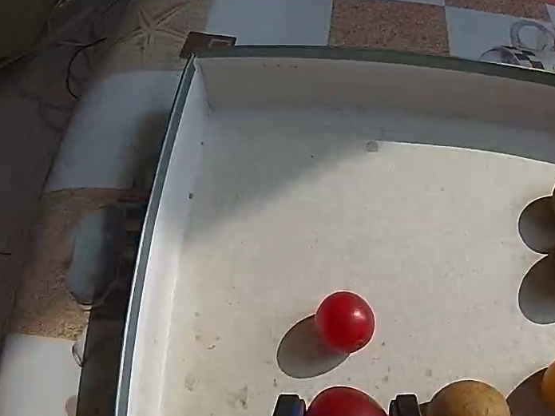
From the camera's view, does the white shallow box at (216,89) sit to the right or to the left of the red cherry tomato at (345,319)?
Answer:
left
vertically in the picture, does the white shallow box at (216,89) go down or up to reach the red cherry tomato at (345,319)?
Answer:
down
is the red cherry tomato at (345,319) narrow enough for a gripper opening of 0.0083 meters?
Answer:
no
